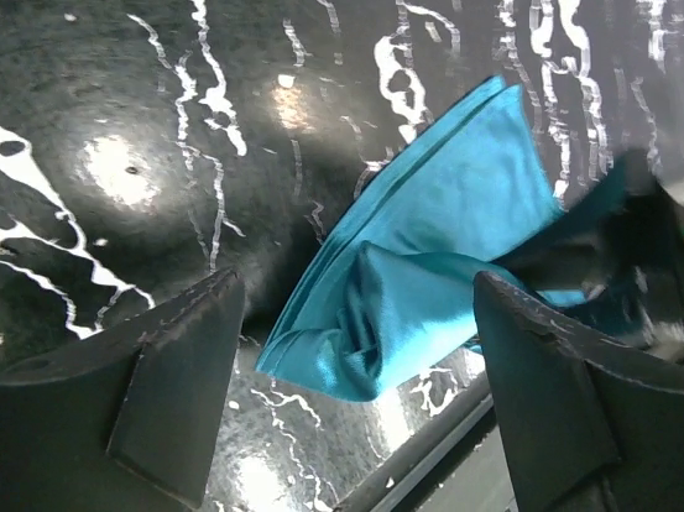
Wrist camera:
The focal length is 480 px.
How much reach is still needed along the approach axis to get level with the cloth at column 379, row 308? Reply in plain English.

Moving straight along its axis, the tool tip reaches the level of the cloth after 0.7 cm.

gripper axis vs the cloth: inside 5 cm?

yes

